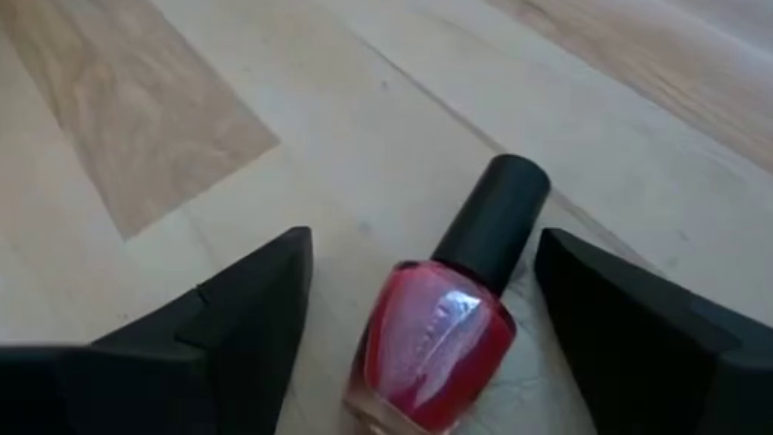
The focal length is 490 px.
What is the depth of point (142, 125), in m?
0.137
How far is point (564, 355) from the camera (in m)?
0.099
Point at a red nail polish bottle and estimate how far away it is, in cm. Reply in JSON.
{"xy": [436, 330], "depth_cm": 8.2}
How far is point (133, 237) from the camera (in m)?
0.117
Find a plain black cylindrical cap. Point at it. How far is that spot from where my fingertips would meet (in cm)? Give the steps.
Where the fingertips would meet: at (426, 249), depth ≈ 10.9 cm
Plain black cylindrical cap: at (495, 220), depth ≈ 10.0 cm
Forward = object depth - fingertip depth = 10.0 - 10.9 = -0.9 cm
Right of the fingertips ≈ 1.3 cm
Down from the fingertips ≈ -0.7 cm
Straight-line distance = sqrt(forward^2 + right^2 + down^2) = sqrt((-0.9)^2 + 1.3^2 + (-0.7)^2) = 1.7 cm
